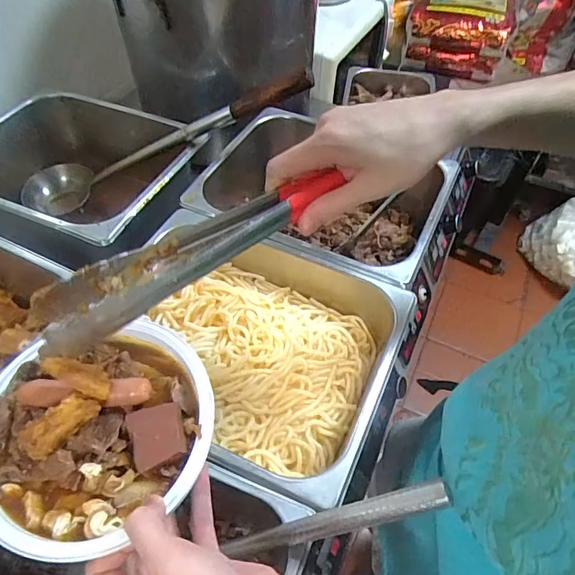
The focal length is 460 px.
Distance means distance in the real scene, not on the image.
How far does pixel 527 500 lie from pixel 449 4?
2217mm

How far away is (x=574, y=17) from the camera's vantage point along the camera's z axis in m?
1.804

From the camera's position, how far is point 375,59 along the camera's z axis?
1418 mm

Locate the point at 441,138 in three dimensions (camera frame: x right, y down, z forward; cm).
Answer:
(10.9, -10.5, 32.5)

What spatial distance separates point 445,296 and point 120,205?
140.2 centimetres

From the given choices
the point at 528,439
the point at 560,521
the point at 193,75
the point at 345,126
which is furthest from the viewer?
the point at 193,75

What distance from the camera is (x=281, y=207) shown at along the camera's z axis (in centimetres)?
33.8

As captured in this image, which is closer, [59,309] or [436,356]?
[59,309]

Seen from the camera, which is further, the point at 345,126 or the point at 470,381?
the point at 470,381

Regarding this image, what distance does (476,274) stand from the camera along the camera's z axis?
192.6cm

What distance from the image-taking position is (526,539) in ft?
0.839

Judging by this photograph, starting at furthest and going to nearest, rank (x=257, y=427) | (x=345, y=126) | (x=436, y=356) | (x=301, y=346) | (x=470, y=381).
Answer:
1. (x=436, y=356)
2. (x=301, y=346)
3. (x=257, y=427)
4. (x=470, y=381)
5. (x=345, y=126)

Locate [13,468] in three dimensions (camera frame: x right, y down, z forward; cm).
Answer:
(-19.1, 12.6, 32.2)

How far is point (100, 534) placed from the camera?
11.58 inches

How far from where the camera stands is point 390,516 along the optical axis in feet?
1.064

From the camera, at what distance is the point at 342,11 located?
1.257 meters

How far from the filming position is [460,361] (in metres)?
1.661

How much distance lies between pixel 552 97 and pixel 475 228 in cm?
174.2

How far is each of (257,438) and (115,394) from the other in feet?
0.615

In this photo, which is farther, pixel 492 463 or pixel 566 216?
pixel 566 216

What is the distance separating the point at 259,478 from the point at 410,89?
89.5 cm

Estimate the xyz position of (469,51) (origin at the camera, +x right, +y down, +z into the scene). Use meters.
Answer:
(0.714, -0.926, 1.806)

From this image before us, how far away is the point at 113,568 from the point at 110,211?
66.9 cm
